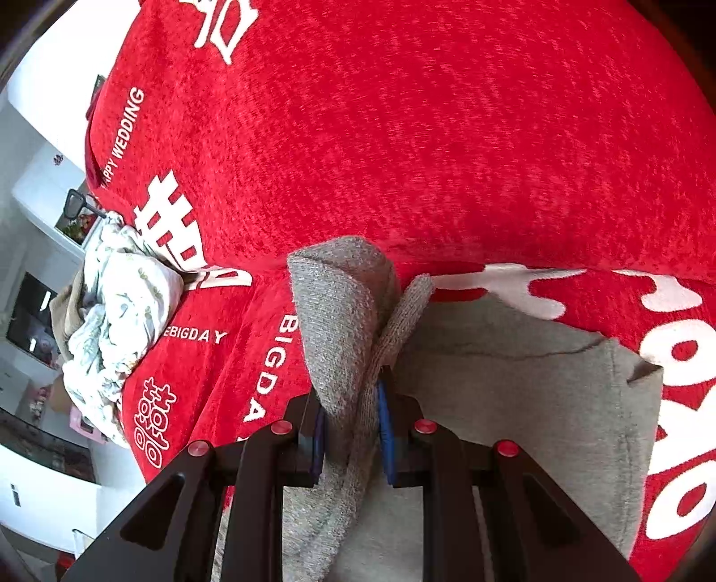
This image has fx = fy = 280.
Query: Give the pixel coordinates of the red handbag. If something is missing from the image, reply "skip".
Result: skip
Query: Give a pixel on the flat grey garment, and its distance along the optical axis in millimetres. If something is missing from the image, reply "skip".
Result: (537, 381), 165mm
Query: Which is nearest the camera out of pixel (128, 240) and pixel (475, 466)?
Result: Pixel (475, 466)
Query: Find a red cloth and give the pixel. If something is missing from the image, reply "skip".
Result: (448, 134)
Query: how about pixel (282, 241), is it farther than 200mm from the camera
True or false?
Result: True
